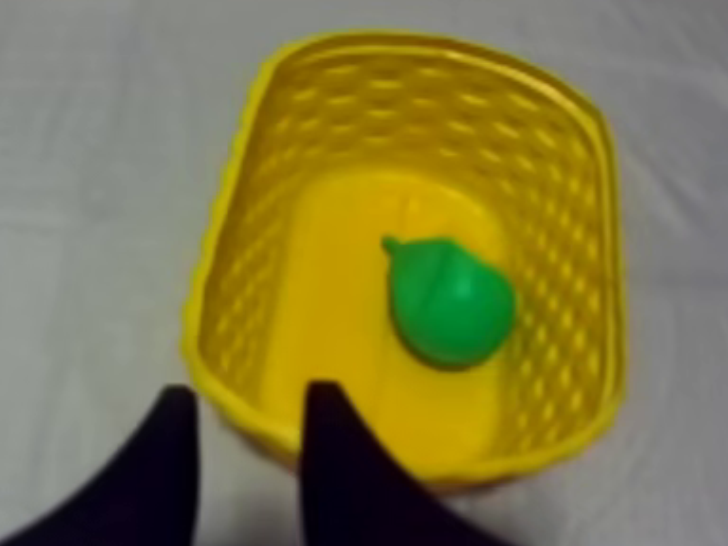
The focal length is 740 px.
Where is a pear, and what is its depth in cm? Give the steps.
Position in the image: (450, 302)
Edge pixels: (449, 237), (449, 366)
Size in the image = 366 - 237 = 129 px
True size ~ 6.2 cm
Depth = focal length * true size / size in the image = 740 * 6.2 / 129 = 35.6 cm
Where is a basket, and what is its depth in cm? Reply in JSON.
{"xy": [228, 241], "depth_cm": 31.7}
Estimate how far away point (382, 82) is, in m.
0.380
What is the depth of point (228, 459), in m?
0.355
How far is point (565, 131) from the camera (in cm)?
35.6
